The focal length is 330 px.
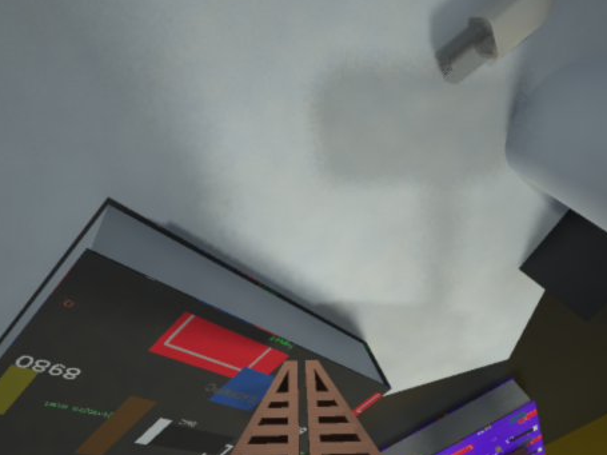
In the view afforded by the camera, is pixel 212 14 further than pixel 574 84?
No

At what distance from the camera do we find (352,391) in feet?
0.547

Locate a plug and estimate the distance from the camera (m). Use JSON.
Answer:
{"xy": [496, 28], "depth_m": 0.111}

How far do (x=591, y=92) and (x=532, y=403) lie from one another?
0.268 metres

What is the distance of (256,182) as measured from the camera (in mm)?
127

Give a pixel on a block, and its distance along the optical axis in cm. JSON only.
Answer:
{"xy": [586, 271], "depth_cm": 17.6}

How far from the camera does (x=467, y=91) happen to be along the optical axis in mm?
133

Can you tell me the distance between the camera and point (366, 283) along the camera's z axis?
0.175m

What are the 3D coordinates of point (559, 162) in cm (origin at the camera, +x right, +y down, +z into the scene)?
(9.4, -2.4, 12.7)

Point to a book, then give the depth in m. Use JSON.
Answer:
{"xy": [138, 370], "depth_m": 0.117}

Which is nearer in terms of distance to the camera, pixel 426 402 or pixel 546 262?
pixel 546 262

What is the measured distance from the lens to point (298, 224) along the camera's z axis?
14.3cm

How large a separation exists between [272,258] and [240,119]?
62 millimetres

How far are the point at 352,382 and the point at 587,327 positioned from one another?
0.246m

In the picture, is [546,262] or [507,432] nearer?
[546,262]

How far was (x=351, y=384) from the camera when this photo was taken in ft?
0.535

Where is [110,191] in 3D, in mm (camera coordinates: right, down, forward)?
(-67, -12, 113)

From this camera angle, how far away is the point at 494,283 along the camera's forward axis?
208mm

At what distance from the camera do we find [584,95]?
122mm

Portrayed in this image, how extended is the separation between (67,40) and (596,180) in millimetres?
167
